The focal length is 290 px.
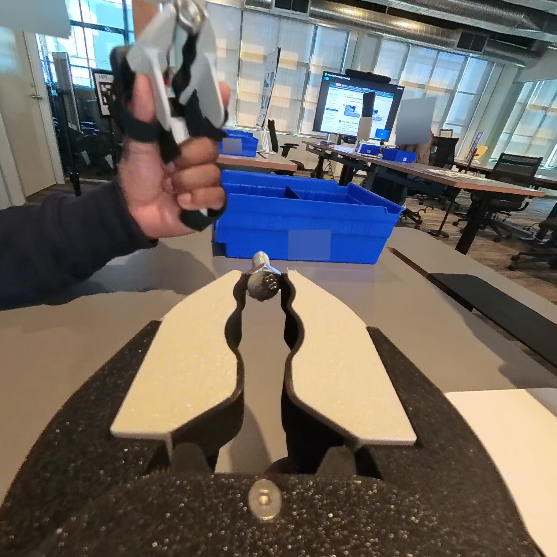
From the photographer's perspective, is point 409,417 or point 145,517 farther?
point 409,417

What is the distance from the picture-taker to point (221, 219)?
432 millimetres

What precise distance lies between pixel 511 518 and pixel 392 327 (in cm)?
32.2

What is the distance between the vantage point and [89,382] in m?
0.070

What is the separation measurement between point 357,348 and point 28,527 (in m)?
0.080

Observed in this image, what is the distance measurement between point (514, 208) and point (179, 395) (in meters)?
4.630

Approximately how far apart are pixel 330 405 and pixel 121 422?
4.8 cm

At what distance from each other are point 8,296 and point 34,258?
0.151 feet

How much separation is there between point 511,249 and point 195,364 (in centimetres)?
454.4

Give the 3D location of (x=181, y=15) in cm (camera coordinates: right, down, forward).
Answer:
(-6.5, -17.4, 20.1)

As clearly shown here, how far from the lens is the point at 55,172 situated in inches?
136.34

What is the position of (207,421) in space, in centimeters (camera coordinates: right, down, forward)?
(-1.6, 3.3, 6.4)

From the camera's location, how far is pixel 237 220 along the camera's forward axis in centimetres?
43.6

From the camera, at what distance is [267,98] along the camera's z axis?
202.8cm

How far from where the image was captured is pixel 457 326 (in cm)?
38.6

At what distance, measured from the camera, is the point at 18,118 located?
275.8cm

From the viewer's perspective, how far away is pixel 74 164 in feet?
4.965

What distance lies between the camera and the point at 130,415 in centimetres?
6.3

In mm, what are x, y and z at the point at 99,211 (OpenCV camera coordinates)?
(-185, -67, 296)
